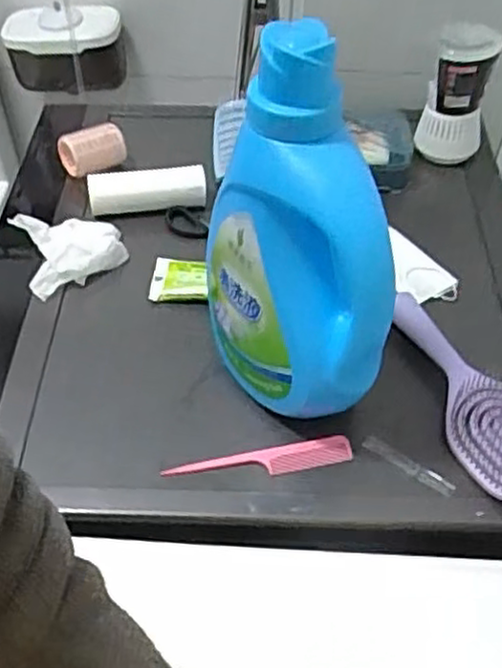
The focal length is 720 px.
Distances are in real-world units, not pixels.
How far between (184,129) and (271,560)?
0.582 metres

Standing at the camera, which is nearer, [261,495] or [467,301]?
[261,495]

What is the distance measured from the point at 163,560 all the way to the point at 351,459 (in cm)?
17.1

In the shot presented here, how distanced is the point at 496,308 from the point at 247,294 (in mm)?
422

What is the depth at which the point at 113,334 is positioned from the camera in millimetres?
696

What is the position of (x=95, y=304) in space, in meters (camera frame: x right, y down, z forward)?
(-0.153, -0.028, 0.713)

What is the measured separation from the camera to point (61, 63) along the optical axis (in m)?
1.331

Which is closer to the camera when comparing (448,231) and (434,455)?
(434,455)

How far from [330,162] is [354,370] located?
0.146 m

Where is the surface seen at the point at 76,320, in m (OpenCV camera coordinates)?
(-0.169, -0.012, 0.702)

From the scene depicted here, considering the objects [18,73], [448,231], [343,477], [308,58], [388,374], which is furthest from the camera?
[18,73]

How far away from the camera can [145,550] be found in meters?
0.519

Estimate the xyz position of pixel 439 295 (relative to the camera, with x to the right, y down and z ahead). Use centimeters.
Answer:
(18.1, -3.5, 70.8)

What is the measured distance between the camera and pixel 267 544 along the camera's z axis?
53.1 centimetres

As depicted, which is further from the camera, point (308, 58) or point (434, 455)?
point (434, 455)

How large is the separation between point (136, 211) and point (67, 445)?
0.942 feet

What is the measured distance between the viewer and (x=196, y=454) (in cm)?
57.4

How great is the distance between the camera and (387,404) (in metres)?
0.608

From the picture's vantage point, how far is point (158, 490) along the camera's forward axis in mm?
552

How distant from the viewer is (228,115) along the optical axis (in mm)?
802

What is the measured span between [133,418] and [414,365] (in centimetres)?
24.8

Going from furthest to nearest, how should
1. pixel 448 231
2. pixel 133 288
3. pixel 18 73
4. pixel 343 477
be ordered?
pixel 18 73 → pixel 448 231 → pixel 133 288 → pixel 343 477

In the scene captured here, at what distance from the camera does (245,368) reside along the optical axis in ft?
1.952
